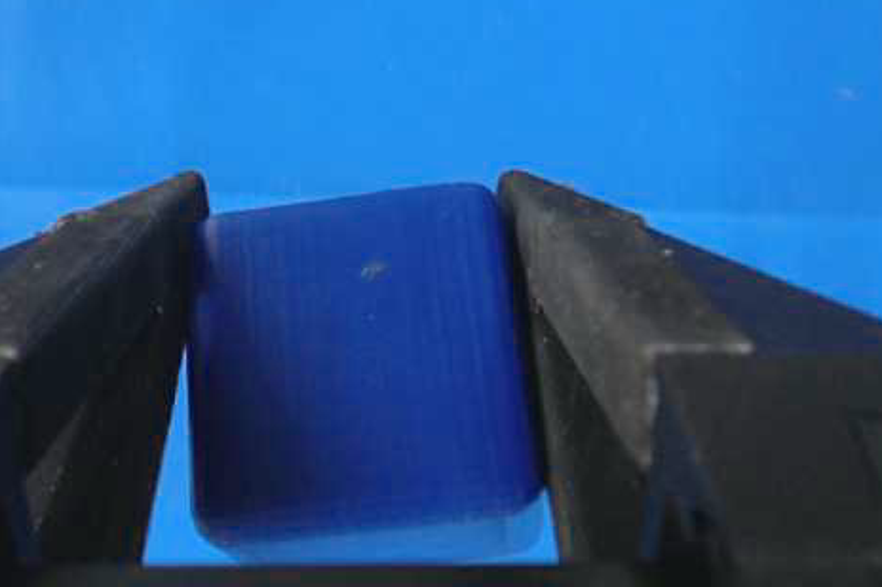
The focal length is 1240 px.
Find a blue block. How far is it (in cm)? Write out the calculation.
Location: (358, 369)
Edges: (190, 400), (522, 363)
Size in pixels = √((522 − 190)² + (400 − 363)²) = 334 px
Real size ≈ 3.4 cm
Depth = focal length × real size / size in pixels = 1240 × 3.4 / 334 = 12.6 cm
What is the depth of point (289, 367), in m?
0.126
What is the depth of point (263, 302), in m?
0.130
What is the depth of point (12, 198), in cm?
36.2
